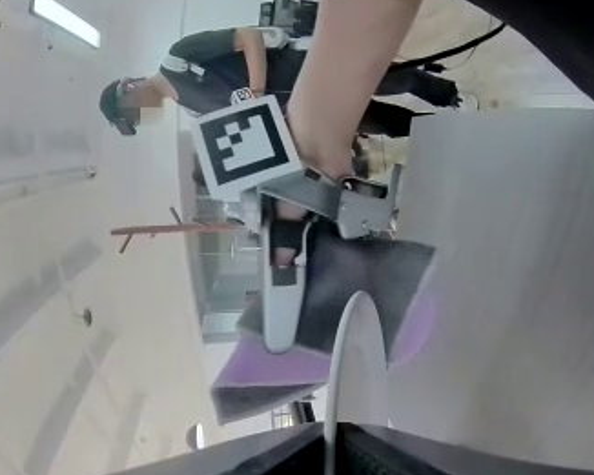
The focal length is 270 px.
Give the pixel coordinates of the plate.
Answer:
(347, 377)

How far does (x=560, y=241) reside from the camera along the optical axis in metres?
0.26

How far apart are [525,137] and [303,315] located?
0.39 m

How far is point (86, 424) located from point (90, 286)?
2.07m

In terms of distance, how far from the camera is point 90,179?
3.61m

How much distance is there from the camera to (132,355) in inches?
176.15

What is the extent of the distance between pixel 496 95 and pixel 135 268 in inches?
191.16

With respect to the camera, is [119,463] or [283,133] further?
[119,463]

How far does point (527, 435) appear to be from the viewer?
0.814 feet

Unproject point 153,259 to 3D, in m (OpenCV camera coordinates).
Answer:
(-2.294, 0.294, 4.247)

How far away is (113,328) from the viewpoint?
4293 millimetres

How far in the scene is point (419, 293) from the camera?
201 millimetres

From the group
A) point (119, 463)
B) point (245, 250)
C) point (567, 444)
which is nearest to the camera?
point (567, 444)

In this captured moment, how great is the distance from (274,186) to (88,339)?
16.139 ft

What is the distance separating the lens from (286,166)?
195 mm

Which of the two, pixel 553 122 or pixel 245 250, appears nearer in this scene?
pixel 553 122

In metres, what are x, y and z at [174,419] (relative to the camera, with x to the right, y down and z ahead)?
(-2.805, 3.831, 5.005)

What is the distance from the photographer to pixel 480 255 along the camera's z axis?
40.2 centimetres
